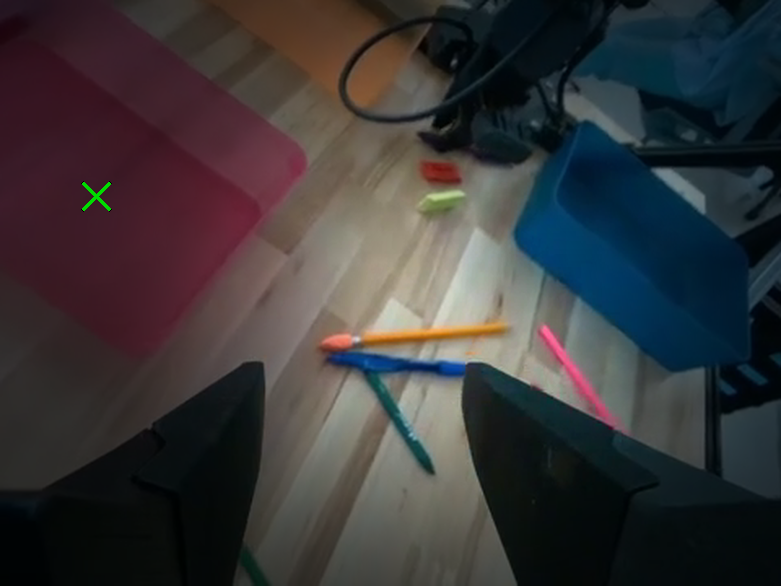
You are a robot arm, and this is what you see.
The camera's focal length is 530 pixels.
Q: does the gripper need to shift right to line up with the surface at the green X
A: No.
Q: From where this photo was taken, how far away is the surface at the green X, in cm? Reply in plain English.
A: The camera is 37.5 cm from the surface at the green X.
